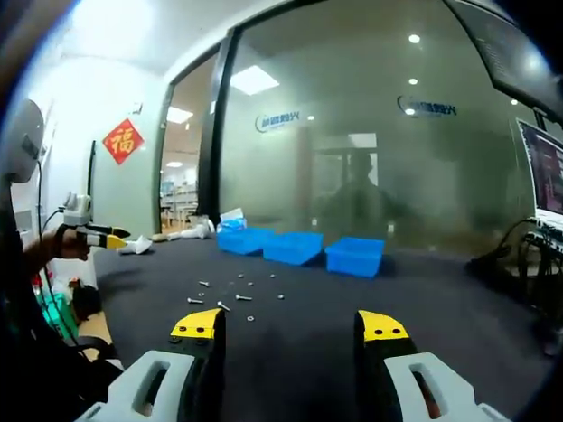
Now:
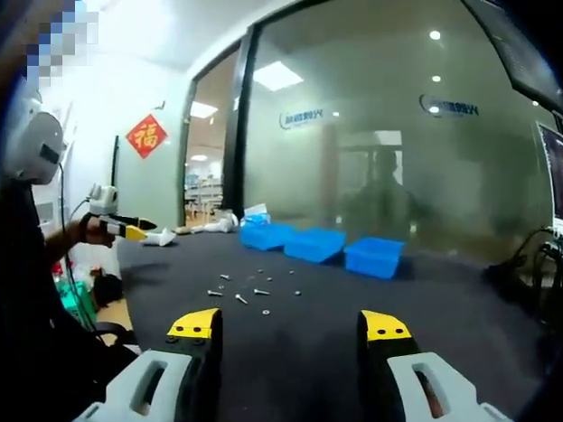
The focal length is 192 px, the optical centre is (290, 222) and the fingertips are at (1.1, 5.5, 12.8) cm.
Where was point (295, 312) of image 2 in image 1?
[281, 316]
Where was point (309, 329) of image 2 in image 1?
[297, 332]
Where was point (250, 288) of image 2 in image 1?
[231, 294]
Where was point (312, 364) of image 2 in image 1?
[306, 368]
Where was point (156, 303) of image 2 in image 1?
[136, 313]
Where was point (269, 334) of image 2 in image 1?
[257, 340]
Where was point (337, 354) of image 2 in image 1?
[331, 355]
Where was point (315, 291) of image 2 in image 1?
[298, 294]
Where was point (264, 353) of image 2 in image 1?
[254, 361]
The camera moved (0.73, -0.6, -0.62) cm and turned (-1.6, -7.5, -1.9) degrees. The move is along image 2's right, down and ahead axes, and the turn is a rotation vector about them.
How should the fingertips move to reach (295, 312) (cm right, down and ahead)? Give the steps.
Match in image 1: (281, 316)
Lens distortion: small
With the camera's turn undone = (281, 316) rotated by (1.6, 7.5, 1.9) degrees = (303, 310)
Shift in x = 303 - 295 = 8 px, too small to triangulate
Depth by eye ≈ 25.8 cm
Right of the camera ≈ 0.8 cm
Down from the camera ≈ 13.0 cm
Offset = (right, down, depth) - fingertips = (0.8, 13.0, 25.8) - (1.1, 5.5, 12.8) = (-0.3, 7.5, 13.0) cm
If I closed now, would that point be between the fingertips? no
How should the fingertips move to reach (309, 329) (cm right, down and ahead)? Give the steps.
Match in image 1: (297, 332)
Lens distortion: too large to triangulate
Depth by eye ≈ 21.8 cm
Right of the camera ≈ 2.4 cm
Down from the camera ≈ 13.6 cm
Offset = (right, down, depth) - fingertips = (2.4, 13.6, 21.8) - (1.1, 5.5, 12.8) = (1.3, 8.1, 9.0) cm
If I closed now, would that point be between the fingertips? no
